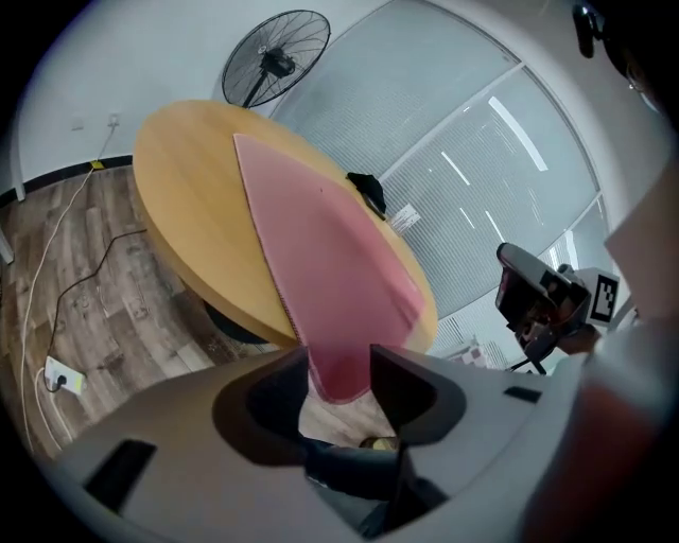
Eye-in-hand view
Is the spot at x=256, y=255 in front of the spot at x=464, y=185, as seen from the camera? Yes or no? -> Yes
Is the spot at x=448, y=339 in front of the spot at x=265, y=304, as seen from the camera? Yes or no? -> No
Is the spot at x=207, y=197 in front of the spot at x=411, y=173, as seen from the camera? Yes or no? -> Yes
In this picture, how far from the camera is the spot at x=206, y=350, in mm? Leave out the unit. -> 519
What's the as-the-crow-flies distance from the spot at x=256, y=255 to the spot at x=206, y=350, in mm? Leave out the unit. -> 725
